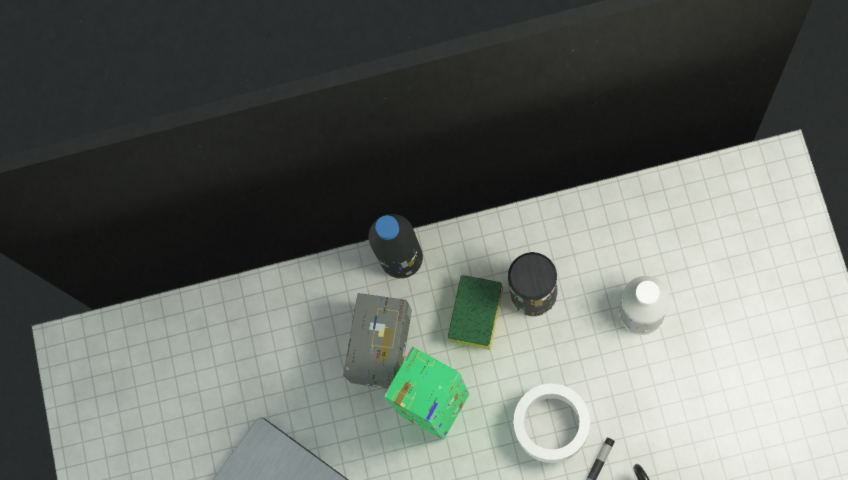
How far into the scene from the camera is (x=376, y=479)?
197.2 centimetres

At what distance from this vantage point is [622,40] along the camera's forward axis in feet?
5.992

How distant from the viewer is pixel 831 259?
1.987 meters

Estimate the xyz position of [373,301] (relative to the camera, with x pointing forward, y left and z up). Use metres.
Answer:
(1.957, 0.070, -0.085)

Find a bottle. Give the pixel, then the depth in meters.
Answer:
(644, 305), 1.872 meters

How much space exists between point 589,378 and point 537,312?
0.385ft

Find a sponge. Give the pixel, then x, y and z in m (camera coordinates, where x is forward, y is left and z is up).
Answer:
(475, 312), at (1.976, -0.072, -0.101)

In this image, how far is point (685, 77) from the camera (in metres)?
2.022

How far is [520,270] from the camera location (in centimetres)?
190.0

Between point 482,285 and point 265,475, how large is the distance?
1.319ft

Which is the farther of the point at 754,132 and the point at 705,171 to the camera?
the point at 754,132

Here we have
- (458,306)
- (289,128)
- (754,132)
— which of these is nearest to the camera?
(289,128)

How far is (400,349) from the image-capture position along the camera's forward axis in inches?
77.15

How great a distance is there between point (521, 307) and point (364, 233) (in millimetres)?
506

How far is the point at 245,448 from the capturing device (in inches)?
78.25

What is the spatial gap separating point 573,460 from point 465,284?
0.935 feet

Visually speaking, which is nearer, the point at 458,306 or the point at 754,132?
the point at 458,306

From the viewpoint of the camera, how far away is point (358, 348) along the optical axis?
1.943 m

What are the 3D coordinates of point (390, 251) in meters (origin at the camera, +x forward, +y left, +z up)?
(1.908, 0.045, -0.015)
